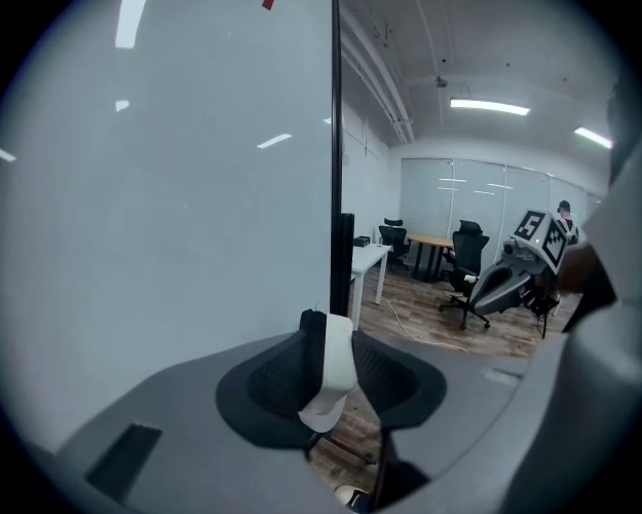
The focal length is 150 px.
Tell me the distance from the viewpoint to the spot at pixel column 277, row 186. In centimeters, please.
12.0cm or so.
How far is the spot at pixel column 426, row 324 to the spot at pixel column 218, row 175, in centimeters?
Roughly 212.8cm.
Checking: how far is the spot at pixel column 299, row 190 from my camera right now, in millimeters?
About 140mm from the camera.
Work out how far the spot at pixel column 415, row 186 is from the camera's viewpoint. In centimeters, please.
Looks like 299.3cm.
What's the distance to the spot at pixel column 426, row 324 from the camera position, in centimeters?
It's 153.0cm away.
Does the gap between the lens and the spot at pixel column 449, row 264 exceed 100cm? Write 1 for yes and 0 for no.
1
